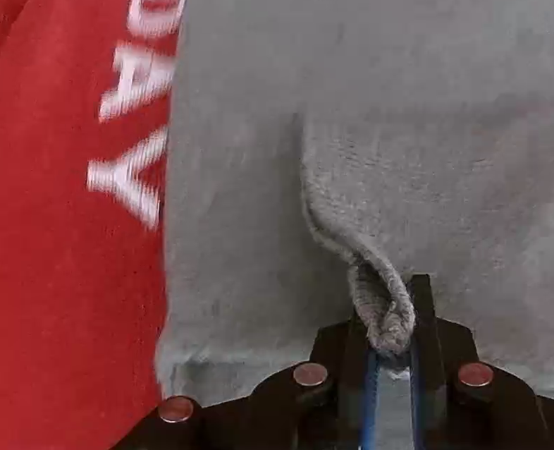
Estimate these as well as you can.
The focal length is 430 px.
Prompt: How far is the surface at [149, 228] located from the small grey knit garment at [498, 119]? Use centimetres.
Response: That's roughly 13 cm.

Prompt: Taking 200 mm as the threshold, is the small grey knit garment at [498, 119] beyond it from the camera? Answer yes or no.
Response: no

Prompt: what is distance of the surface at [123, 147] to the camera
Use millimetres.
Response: The camera is 162 mm from the surface at [123, 147].

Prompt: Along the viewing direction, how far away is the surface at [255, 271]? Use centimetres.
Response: That's 13 cm.

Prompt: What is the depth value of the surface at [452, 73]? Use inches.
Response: Somewhere near 6 in.

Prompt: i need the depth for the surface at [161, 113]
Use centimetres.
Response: Roughly 16 cm from the viewpoint.

